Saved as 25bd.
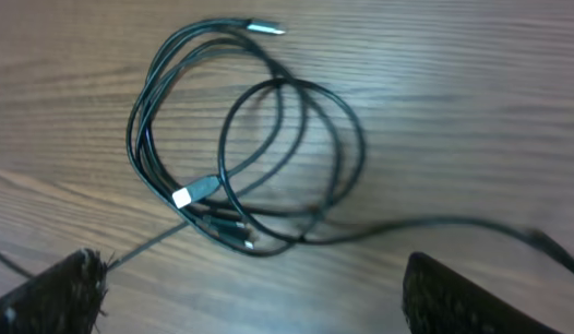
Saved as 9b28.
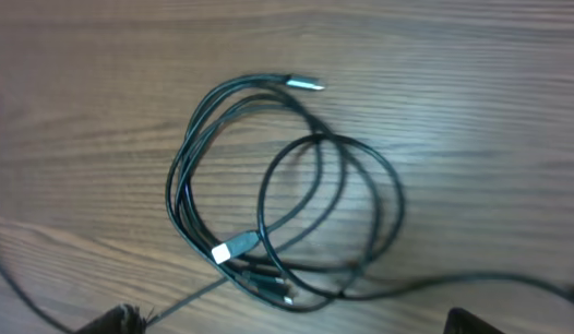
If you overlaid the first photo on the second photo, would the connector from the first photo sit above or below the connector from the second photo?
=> above
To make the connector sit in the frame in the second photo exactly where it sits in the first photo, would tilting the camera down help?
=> yes
